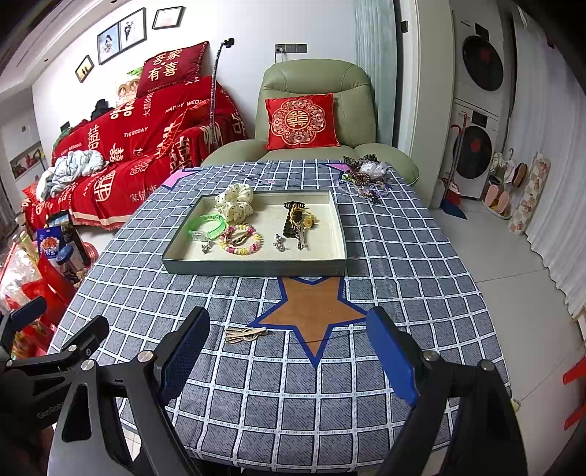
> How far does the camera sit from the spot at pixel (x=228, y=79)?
56.7 inches.
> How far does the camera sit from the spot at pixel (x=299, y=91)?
46.3 inches.
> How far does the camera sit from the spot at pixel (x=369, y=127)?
46.7 inches.
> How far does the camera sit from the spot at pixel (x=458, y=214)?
54.5 inches.
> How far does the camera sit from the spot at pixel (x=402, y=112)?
43.3 inches.
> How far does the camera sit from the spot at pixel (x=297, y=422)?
7.1 inches.
